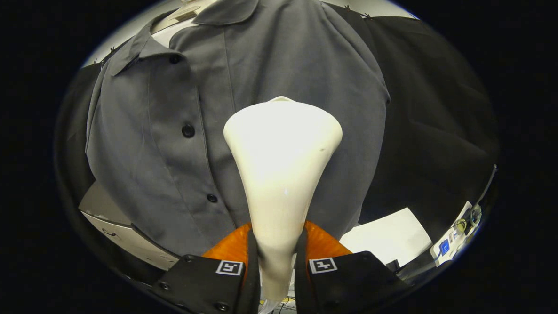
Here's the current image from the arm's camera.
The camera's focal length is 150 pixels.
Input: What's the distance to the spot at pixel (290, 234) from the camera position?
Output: 10.1 cm.
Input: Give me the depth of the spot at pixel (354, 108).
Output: 17.5 cm.
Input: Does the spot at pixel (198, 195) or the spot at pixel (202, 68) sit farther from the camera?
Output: The spot at pixel (198, 195).
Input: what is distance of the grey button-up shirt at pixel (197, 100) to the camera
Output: 14.1 cm.
